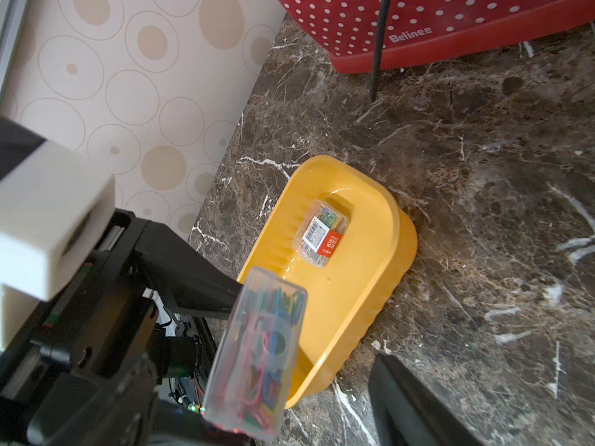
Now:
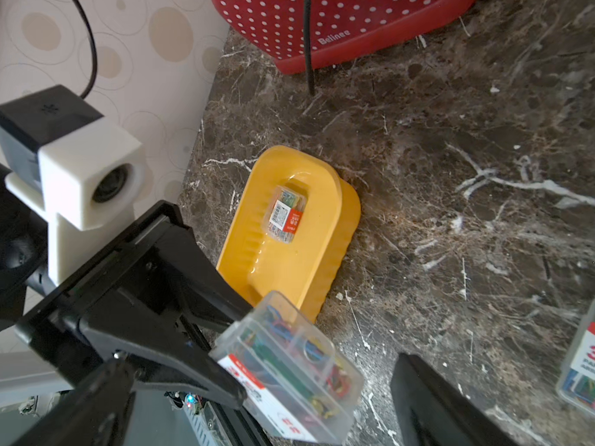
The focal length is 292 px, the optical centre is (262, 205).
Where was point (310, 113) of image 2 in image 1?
[366, 122]
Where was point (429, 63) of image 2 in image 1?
[535, 77]
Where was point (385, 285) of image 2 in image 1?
[437, 348]
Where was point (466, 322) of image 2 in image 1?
[553, 430]
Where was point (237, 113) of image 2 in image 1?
[281, 112]
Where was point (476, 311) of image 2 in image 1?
[571, 419]
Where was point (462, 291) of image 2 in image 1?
[551, 385]
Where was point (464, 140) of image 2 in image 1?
[578, 184]
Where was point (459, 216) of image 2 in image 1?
[558, 285]
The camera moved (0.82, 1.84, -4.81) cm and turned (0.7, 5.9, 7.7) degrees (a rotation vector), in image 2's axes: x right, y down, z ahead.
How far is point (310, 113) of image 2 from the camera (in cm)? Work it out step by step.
Same point in image 1: (366, 122)
Lens distortion: small, but non-square pixels can throw off triangulation
Depth ≈ 44.1 cm
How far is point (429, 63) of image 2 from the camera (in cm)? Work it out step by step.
Same point in image 1: (535, 77)
Lens distortion: small, but non-square pixels can throw off triangulation
Depth ≈ 32.1 cm
